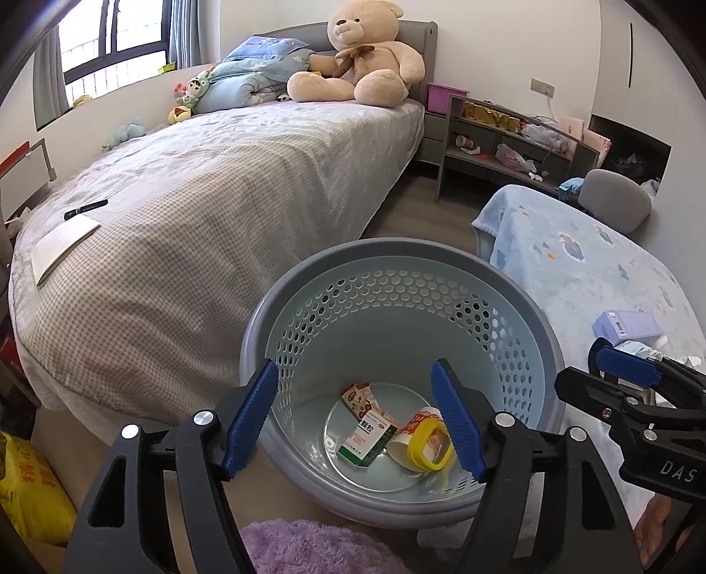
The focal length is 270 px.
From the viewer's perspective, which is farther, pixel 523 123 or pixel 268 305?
pixel 523 123

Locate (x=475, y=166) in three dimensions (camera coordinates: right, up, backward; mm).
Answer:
(718, 803, -1353)

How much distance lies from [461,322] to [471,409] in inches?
9.53

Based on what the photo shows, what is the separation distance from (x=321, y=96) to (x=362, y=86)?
24.4 centimetres

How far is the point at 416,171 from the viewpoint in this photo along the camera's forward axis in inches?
62.38

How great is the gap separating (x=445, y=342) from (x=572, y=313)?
17.6 centimetres

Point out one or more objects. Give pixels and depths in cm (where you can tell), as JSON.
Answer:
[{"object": "grey perforated basket", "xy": [508, 283], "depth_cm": 24.0}, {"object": "low shelf", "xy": [508, 137], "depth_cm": 117.1}, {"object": "grey checked bed", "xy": [212, 190], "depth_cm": 31.8}, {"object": "yellow bag", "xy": [27, 490]}, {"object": "yellow ring", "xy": [430, 444]}, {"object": "grey chair", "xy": [613, 199]}]

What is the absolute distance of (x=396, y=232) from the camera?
112.2 centimetres

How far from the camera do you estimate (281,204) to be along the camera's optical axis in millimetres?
441

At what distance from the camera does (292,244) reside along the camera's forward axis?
0.522 metres

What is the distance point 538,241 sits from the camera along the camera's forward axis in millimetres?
354

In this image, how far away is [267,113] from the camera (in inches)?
30.52

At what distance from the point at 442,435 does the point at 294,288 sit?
273 mm

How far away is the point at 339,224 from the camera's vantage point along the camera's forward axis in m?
0.708

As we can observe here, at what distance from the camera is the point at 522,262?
0.319m

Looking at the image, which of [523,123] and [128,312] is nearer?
[128,312]

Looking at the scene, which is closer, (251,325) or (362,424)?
(251,325)

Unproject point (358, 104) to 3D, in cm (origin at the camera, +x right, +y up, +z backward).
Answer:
(1.4, 82.3, -92.0)
